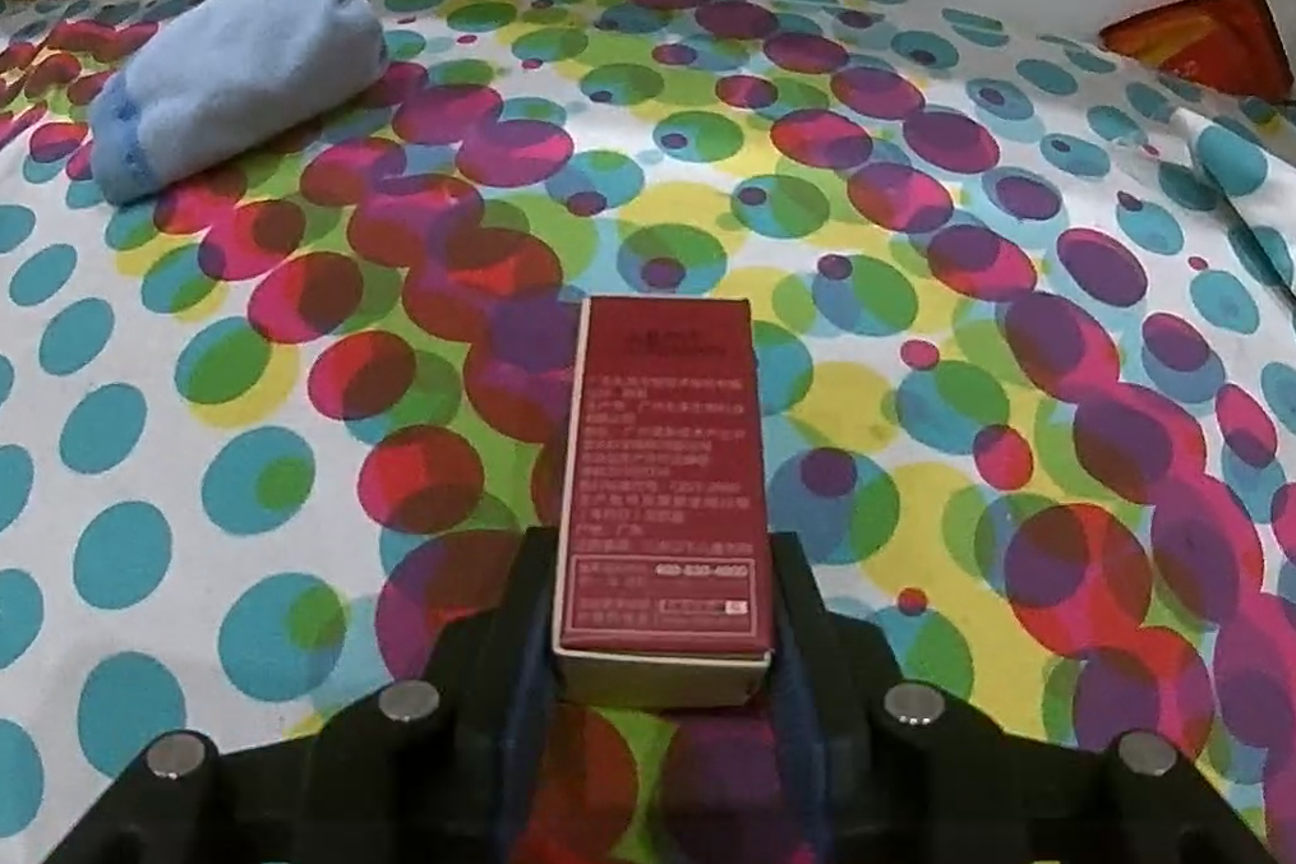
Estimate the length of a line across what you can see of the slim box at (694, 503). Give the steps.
Actual size: about 2.8 cm
Edges: (562, 503), (766, 503)
Size in pixels = 766 - 562 = 204 px
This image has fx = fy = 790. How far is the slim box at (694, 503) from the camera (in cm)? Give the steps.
Depth = focal length * actual size / size in pixels = 790 * 2.8 / 204 = 10.8 cm
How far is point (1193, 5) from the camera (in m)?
0.237
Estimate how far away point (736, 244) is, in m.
0.183
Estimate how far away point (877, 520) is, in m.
0.138
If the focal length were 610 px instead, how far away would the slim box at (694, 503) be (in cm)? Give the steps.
Depth = focal length * actual size / size in pixels = 610 * 2.8 / 204 = 8.4 cm
